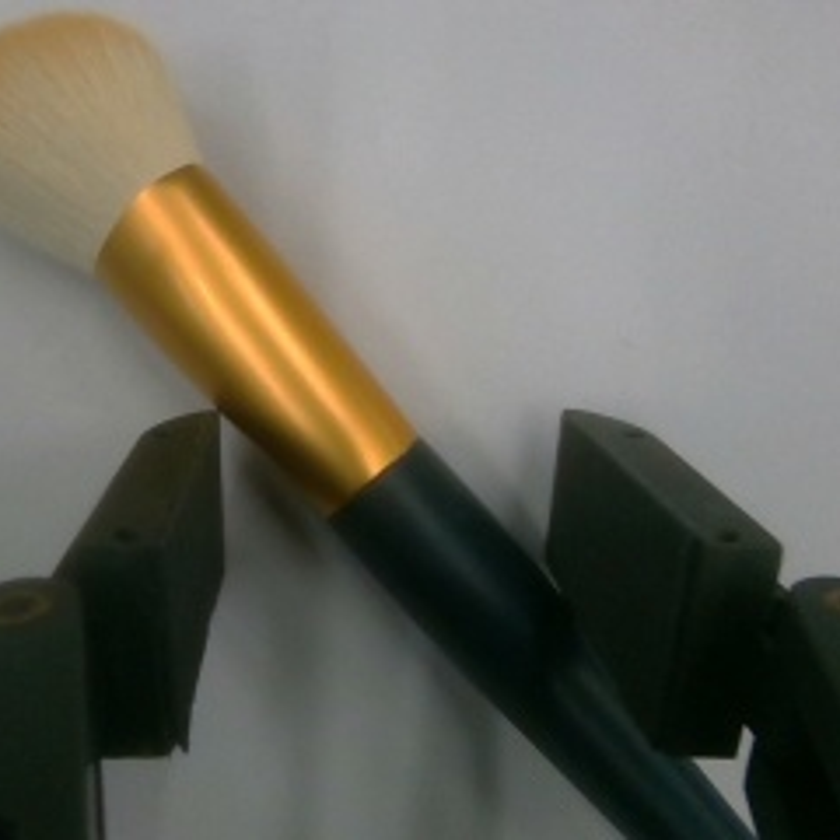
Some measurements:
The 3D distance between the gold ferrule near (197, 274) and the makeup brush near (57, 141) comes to 2.3 cm.
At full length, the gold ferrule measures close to 4.2 cm.
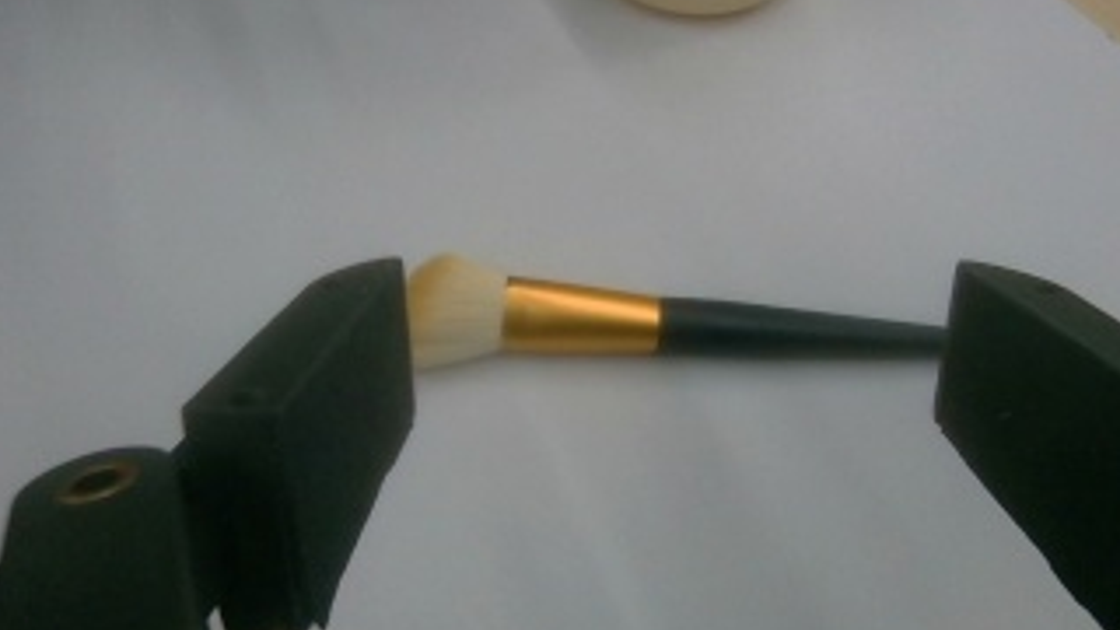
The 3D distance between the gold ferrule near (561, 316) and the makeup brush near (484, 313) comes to 2.3 cm.
